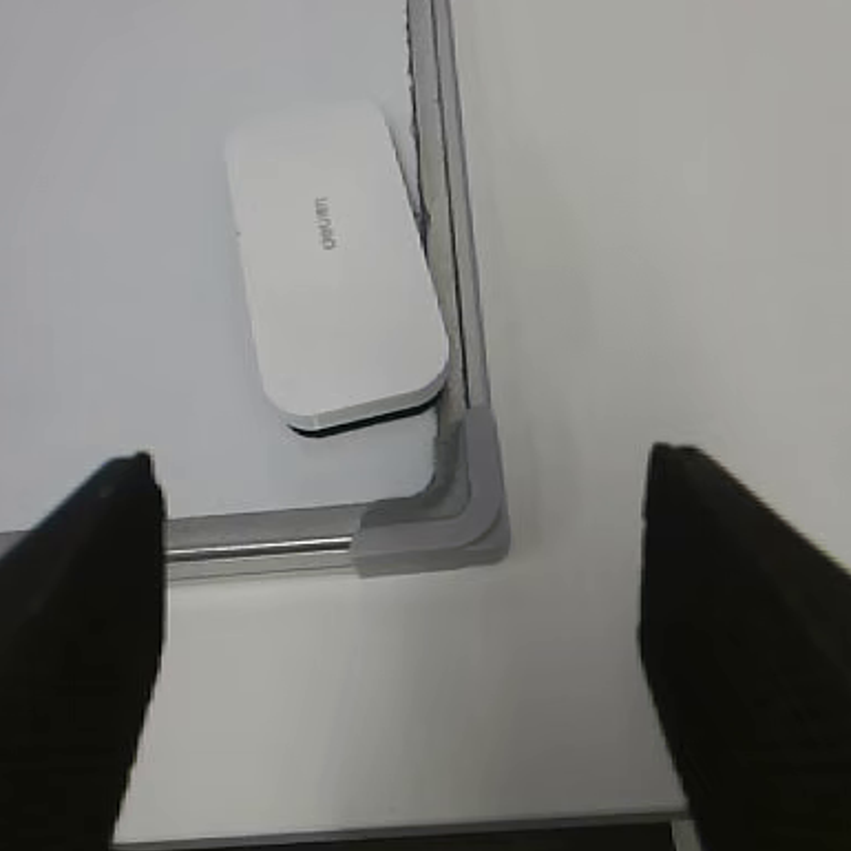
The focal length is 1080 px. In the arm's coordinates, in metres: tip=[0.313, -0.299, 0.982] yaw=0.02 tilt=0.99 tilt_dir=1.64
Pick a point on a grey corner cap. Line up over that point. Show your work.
Grey corner cap: pixel (449, 527)
Spot straight below the gripper: (441, 798)
Offset right in the picture: about 0.005 m
Offset up in the picture: about 0.073 m
Picture right, in the arm's axes = (cos(yaw), sin(yaw)) = (cos(0.02), sin(0.02)) = (1.000, 0.020)
Picture up, in the arm's axes = (-sin(yaw), cos(yaw)) = (-0.020, 1.000)
Move = offset right * picture right + offset up * picture up = 0.005 * (1.000, 0.020) + 0.073 * (-0.020, 1.000) = (0.004, 0.073) m
New position = tip + move = (0.313, -0.299) + (0.004, 0.073) = (0.317, -0.226) m
Distance to move = sqrt(0.004^2 + 0.073^2) = 0.073 m
Lined up before the move (within 0.02 m)? 0.073 >= 0.02, so no
